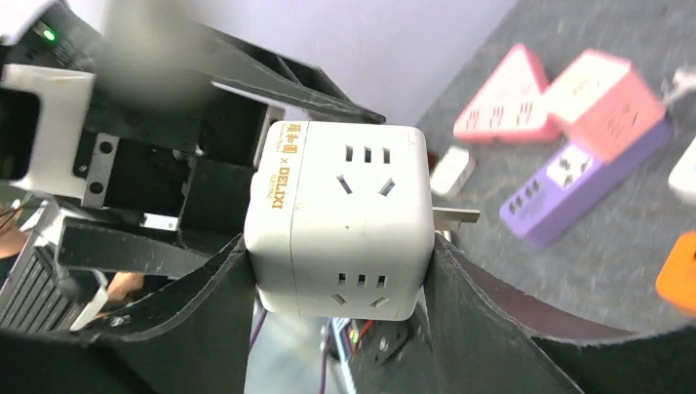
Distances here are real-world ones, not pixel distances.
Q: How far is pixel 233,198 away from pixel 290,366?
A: ~50.6 centimeters
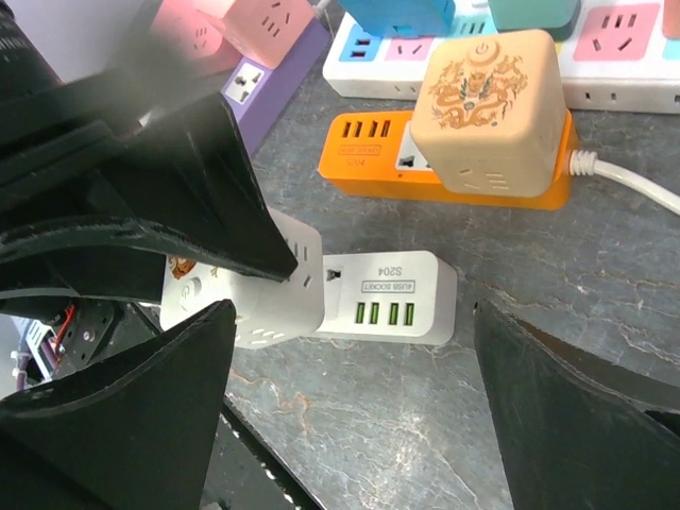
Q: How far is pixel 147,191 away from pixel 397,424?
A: ~19.1 centimeters
